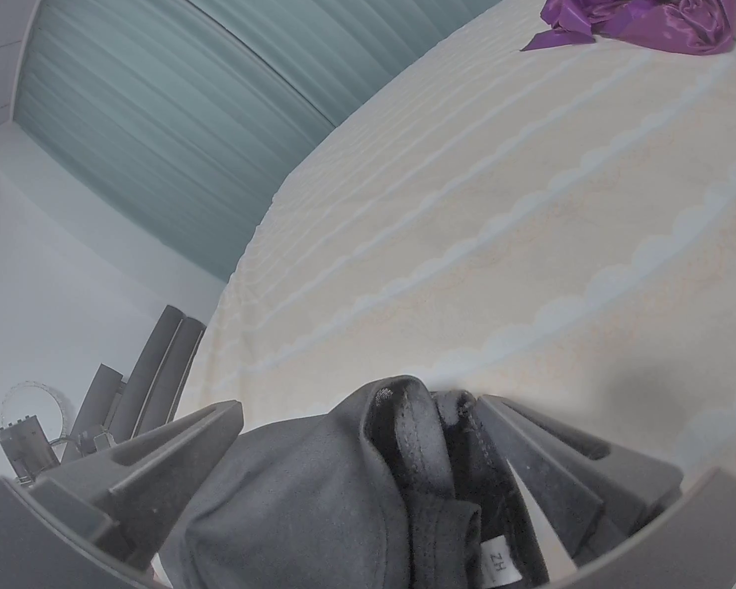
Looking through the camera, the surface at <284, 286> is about 35.9 centimetres away.
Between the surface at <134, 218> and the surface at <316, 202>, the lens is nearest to the surface at <316, 202>.
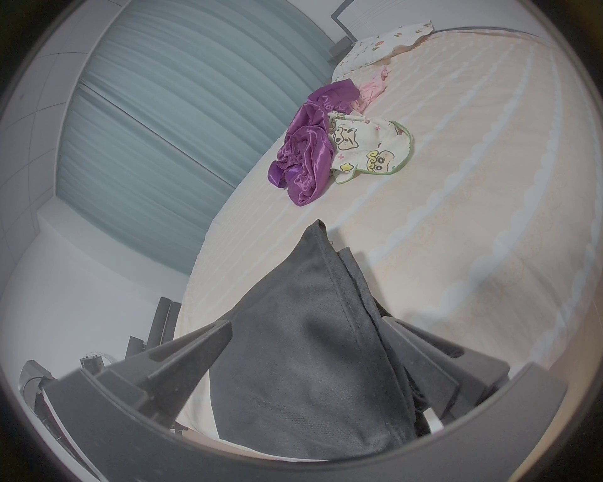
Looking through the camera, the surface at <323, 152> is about 23.2 centimetres away.
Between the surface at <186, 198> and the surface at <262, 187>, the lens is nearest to the surface at <262, 187>.
